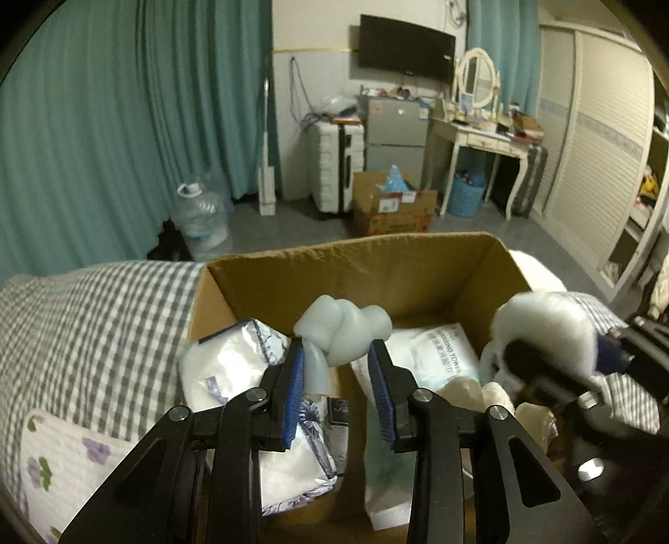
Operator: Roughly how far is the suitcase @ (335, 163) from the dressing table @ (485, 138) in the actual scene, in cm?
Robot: I get 106 cm.
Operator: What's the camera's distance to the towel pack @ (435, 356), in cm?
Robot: The depth is 18 cm.
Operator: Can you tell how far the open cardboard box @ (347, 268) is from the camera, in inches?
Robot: Close to 7 in.
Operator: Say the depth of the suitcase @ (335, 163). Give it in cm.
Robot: 140 cm.
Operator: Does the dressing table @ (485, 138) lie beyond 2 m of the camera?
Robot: No.
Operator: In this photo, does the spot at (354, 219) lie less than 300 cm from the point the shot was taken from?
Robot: Yes.
